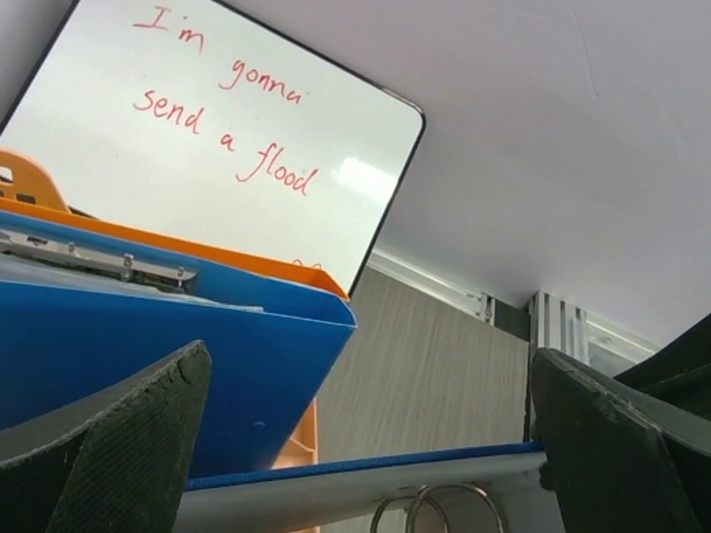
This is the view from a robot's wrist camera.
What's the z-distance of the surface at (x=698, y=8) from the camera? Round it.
21 inches
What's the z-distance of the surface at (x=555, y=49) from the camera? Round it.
24 inches
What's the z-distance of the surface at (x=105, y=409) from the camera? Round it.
4 inches
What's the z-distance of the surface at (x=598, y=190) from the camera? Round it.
28 inches
